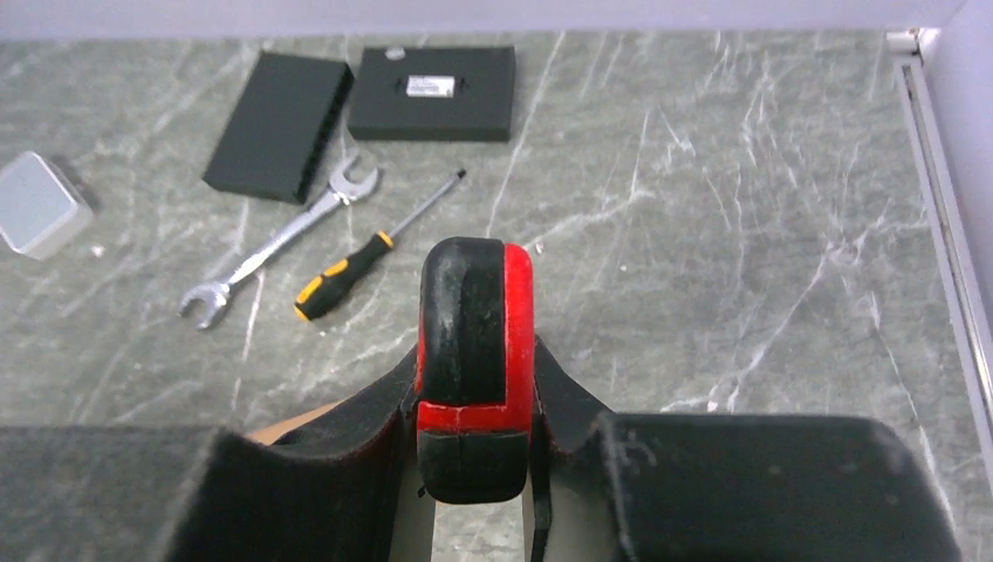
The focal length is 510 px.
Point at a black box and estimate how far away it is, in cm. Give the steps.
Location: (432, 93)
Edges: (355, 94), (513, 94)
Apparent size = 513 − 355 = 158 px
Real size ≈ 15.8 cm
Depth = focal length × real size / apparent size = 510 × 15.8 / 158 = 51.0 cm
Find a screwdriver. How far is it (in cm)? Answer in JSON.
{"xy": [322, 295], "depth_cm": 43.5}
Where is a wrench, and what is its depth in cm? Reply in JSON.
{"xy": [216, 292], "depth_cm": 46.6}
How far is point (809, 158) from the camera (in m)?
0.47
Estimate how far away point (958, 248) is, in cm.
43.4
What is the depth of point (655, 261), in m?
0.45
